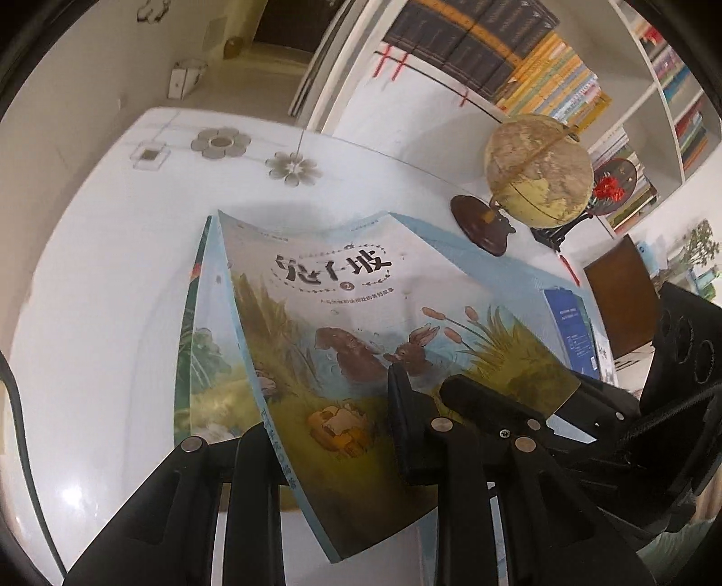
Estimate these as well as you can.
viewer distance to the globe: 0.274 m
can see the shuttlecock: false
